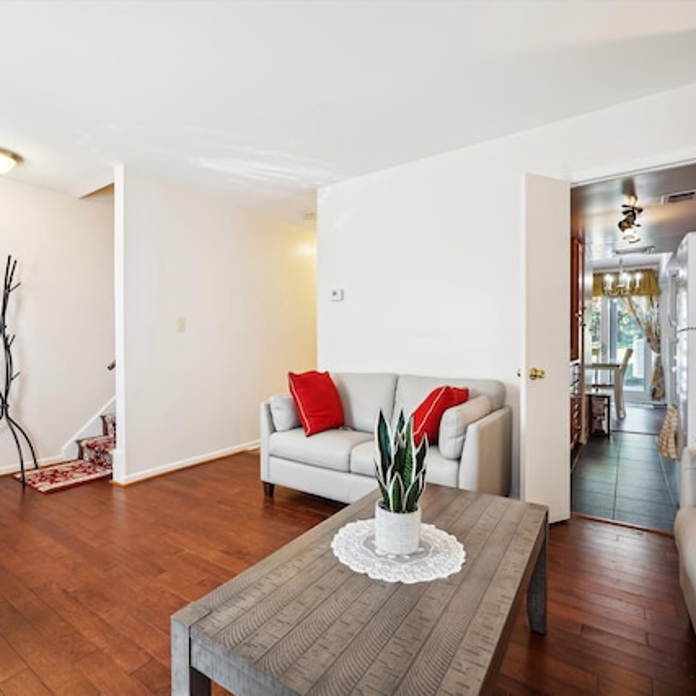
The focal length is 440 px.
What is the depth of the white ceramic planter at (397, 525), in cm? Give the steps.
Edges: (378, 501), (378, 551)
Real size ≈ 14.5 cm
Size in the image = 551 − 501 = 50 px
Distance from the camera = focal length × real size / size in the image = 440 × 14.5 / 50 = 127.6 cm
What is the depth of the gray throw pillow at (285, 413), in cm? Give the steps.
Edges: (279, 394), (287, 430)
Real size ≈ 26.1 cm
Size in the image = √((287 − 279)² + (430 − 394)²) = 37 px
Distance from the camera = focal length × real size / size in the image = 440 × 26.1 / 37 = 310.4 cm
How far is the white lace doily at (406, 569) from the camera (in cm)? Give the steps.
Edges: (330, 548), (466, 556)
Real size ≈ 39.8 cm
Size in the image = √((466 − 330)² + (556 − 548)²) = 136 px
Distance from the camera = focal length × real size / size in the image = 440 × 39.8 / 136 = 128.8 cm
